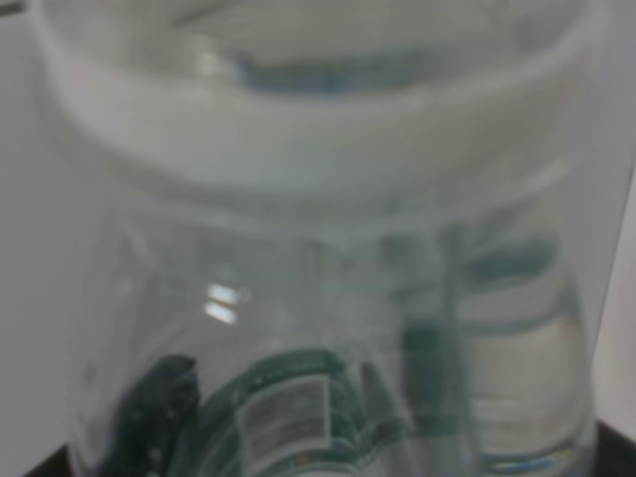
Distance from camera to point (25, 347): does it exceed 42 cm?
no
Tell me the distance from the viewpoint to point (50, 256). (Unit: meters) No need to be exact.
0.26 m
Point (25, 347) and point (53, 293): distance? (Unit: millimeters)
27 mm
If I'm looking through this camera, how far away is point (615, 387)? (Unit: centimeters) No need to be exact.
38 cm
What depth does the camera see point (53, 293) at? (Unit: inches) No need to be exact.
10 in
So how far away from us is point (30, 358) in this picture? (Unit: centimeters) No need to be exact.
26 cm
